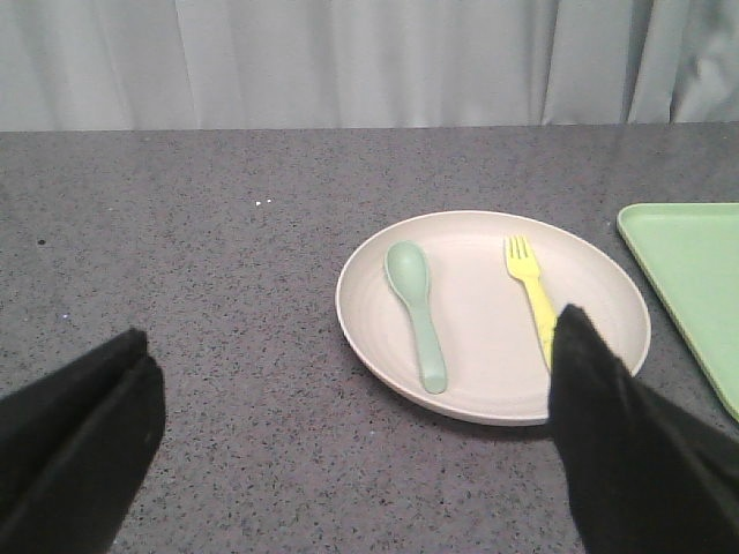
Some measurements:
> How much further from the camera does pixel (331, 77) appear to be than pixel (133, 357)? Report lengths in cm. Format: JSON
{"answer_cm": 60.3}
> What distance separates pixel (559, 146) from the camera? Report lengths in cm. Format: JSON
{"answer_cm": 68.5}
> Can you tell how far pixel (664, 127) is from the camera? Report lengths in cm. Format: JSON
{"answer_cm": 71.9}
> Report the point-to-point distance between pixel (133, 357) and pixel (435, 178). Report lengths in cm. Format: JSON
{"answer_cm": 55.4}
> Pixel (306, 449) — depth? Report lengths in cm. Format: JSON
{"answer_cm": 35.2}
